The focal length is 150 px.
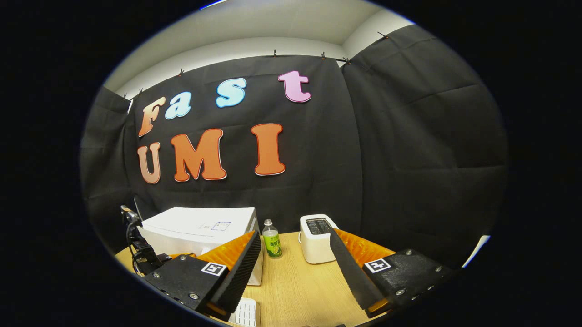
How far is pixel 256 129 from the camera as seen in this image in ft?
2.330

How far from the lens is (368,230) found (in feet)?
2.348

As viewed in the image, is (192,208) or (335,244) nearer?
(335,244)

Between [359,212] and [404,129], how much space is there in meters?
0.611

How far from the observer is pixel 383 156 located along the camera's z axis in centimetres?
66.4

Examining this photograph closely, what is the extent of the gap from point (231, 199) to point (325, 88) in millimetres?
932

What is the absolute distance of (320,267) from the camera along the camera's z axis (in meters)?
0.370

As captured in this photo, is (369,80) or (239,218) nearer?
(239,218)

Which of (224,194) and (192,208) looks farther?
(224,194)

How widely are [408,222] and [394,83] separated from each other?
2.638 ft

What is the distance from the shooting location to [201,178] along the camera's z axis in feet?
2.167

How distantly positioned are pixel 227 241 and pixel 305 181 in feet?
1.795

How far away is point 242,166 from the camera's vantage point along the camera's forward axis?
698mm

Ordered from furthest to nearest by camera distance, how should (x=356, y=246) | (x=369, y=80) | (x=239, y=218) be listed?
(x=369, y=80) > (x=239, y=218) > (x=356, y=246)

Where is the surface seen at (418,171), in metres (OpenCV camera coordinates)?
(0.555, 0.023, 0.466)

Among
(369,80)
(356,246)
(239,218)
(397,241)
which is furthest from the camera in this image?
(369,80)

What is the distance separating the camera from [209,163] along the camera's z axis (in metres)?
0.667

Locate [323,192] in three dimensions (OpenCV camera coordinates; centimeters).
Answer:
(16.4, 16.1, 76.8)

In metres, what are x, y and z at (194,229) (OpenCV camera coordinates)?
(-0.269, 0.194, 0.297)

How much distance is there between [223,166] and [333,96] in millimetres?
806

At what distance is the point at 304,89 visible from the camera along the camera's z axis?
76.6 cm

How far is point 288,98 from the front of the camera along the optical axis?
74.3 centimetres

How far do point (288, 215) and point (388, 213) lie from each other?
0.536 metres
